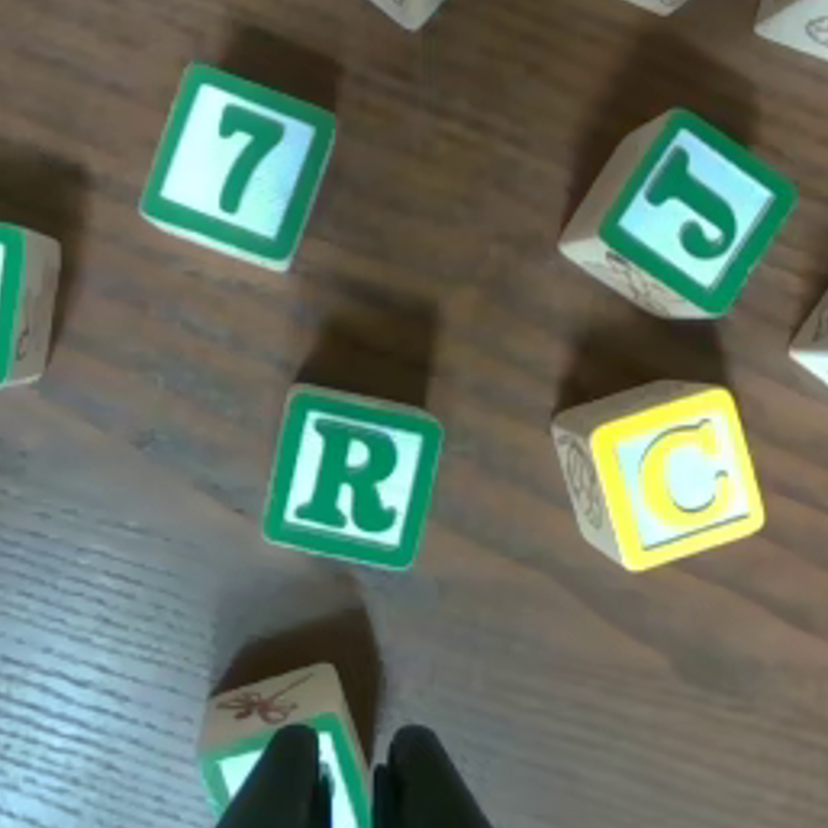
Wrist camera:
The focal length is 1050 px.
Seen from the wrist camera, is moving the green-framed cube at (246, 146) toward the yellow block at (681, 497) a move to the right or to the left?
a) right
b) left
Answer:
a
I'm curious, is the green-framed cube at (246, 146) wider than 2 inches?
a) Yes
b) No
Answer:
b
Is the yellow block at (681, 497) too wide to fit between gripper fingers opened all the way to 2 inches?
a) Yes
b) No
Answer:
b
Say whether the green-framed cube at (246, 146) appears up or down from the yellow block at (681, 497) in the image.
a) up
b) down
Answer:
a
